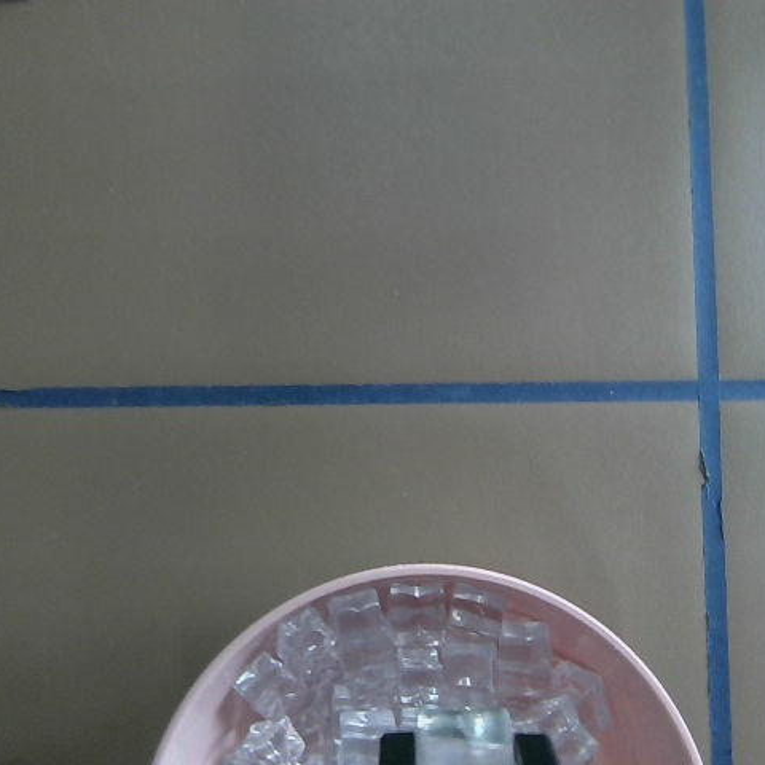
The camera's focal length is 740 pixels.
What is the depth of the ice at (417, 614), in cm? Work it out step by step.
True size ≈ 2.5 cm
Opposite edges: (386, 614), (445, 614)
Size in the image = 445 - 386 = 59 px
Depth = focal length × true size / size in the image = 740 × 2.5 / 59 = 31.4 cm
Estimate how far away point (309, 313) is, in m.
0.362
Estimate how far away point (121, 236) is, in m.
0.363
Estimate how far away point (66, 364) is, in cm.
35.9
